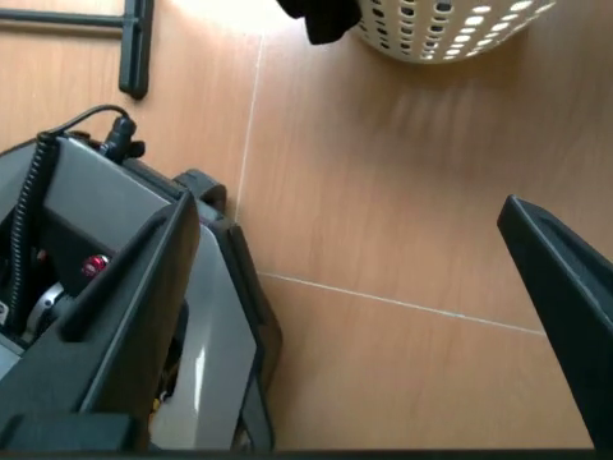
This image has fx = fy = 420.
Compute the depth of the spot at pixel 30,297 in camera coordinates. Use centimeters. roughly 55.9 cm
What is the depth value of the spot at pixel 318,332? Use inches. roughly 27.8 in
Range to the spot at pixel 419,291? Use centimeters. roughly 67.0 cm
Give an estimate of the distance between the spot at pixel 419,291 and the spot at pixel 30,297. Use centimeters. roughly 57.0 cm
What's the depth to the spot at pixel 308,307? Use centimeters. roughly 70.4 cm
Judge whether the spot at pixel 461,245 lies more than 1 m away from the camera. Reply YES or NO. NO
